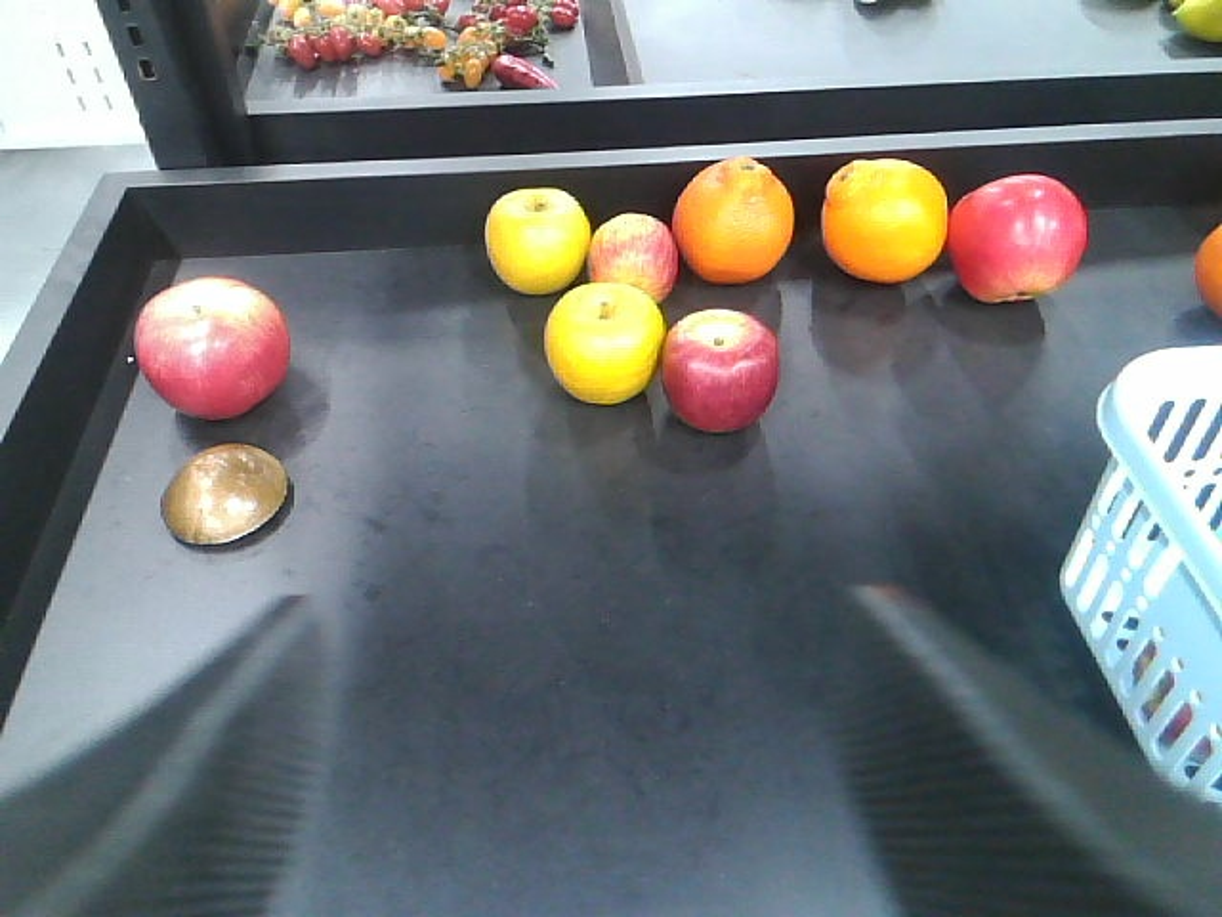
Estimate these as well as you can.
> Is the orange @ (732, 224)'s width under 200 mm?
yes
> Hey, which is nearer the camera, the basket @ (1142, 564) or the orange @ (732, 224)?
the basket
